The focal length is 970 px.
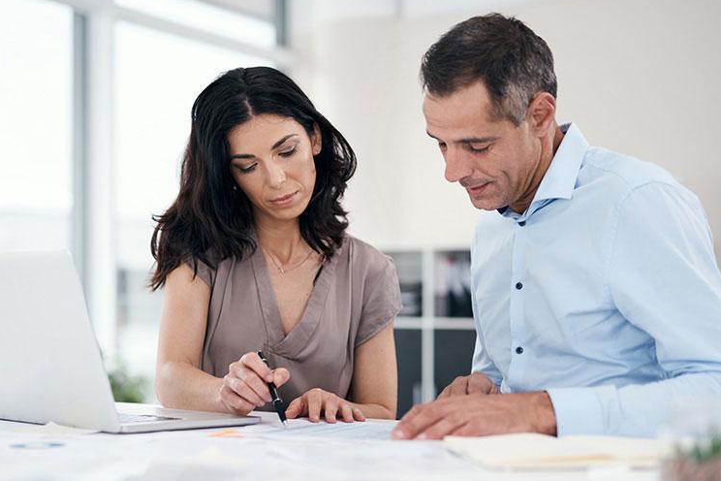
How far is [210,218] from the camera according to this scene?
2356mm

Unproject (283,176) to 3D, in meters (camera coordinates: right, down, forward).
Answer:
(-0.18, -0.15, 2.24)

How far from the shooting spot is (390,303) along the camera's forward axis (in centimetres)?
242

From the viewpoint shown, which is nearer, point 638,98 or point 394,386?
point 394,386

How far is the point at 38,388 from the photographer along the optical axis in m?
1.75

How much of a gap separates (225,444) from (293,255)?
1.04 meters

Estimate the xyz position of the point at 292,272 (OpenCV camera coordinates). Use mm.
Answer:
(-169, 80, 2404)

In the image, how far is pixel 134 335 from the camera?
5576mm

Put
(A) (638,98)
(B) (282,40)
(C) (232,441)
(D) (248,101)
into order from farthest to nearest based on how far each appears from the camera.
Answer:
(B) (282,40) → (A) (638,98) → (D) (248,101) → (C) (232,441)

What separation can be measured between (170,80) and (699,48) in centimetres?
308

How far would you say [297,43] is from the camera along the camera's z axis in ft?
22.1

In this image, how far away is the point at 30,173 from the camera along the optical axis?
498cm

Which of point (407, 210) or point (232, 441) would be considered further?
point (407, 210)

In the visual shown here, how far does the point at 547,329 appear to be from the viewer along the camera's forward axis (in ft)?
6.23

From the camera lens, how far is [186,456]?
1332 mm

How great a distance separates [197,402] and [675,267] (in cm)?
102

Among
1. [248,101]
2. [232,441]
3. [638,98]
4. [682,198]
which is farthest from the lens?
[638,98]

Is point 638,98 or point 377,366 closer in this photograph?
point 377,366

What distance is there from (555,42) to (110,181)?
282 cm

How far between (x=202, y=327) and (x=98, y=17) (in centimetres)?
343

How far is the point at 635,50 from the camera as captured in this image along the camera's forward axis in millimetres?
5757

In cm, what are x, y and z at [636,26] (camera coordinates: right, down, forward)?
(163, -127, 575)

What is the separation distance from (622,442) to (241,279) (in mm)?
1260
